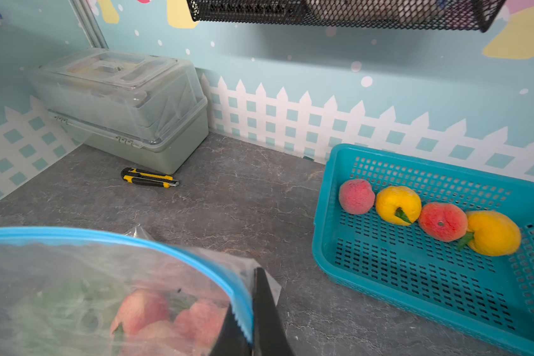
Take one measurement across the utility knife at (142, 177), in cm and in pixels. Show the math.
True size ≈ 15.9 cm
Edges: (120, 173), (179, 184)
Apparent size = √((179 - 120)² + (184 - 173)²) = 60 px
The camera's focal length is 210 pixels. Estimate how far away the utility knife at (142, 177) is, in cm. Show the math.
Distance = focal length · true size / apparent size = 210 · 15.9 / 60 = 55.6 cm
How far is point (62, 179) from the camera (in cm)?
57.3
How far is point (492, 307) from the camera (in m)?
0.334
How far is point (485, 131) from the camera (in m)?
0.407
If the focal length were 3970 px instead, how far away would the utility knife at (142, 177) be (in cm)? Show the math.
Distance = focal length · true size / apparent size = 3970 · 15.9 / 60 = 1052.0 cm
